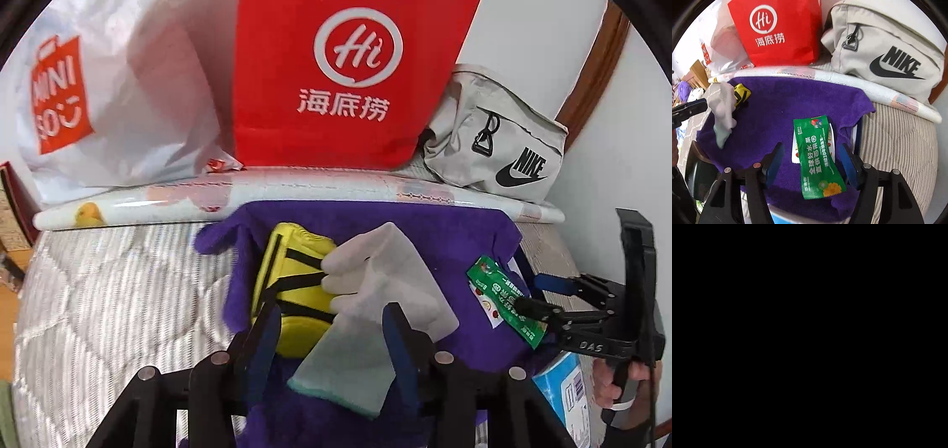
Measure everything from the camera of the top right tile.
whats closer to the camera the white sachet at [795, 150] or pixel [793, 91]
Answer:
white sachet at [795, 150]
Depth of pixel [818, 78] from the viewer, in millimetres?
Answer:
189
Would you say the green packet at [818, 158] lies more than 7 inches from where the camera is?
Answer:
no
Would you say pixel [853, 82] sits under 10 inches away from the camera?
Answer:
yes
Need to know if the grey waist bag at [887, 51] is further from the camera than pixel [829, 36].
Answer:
no
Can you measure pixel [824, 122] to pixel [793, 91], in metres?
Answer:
0.088
